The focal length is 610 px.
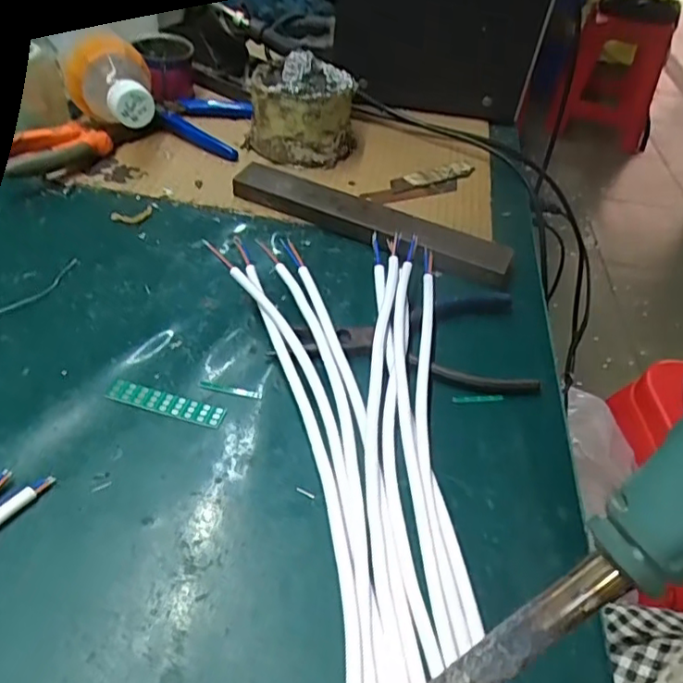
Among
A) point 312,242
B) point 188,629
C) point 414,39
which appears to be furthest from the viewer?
point 414,39

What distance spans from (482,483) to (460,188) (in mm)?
278

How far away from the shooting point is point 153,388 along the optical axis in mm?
328

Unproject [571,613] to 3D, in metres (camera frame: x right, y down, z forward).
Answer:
(0.066, 0.078, 0.177)

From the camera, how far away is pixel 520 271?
0.42 m

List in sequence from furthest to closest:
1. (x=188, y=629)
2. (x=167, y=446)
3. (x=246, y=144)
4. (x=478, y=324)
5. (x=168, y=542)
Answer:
(x=246, y=144), (x=478, y=324), (x=167, y=446), (x=168, y=542), (x=188, y=629)

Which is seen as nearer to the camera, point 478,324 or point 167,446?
point 167,446

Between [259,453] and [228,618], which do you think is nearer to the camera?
[228,618]

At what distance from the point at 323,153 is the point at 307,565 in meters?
0.35

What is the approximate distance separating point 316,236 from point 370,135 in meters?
0.16

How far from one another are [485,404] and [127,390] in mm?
194

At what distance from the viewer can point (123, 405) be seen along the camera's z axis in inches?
12.51

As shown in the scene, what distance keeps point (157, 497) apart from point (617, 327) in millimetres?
1580

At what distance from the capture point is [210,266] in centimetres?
40.8

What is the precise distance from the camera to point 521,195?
0.50 meters

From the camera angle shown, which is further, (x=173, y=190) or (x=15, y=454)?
(x=173, y=190)

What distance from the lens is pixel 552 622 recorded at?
17.8cm

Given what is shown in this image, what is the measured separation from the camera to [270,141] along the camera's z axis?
0.49m

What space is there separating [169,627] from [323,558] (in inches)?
2.62

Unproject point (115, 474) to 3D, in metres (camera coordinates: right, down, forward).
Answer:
(-0.106, 0.062, 0.288)

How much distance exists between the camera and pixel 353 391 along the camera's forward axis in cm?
33.0

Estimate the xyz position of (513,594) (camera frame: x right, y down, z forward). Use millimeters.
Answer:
(72, 107, 259)

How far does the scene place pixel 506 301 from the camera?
15.51 inches
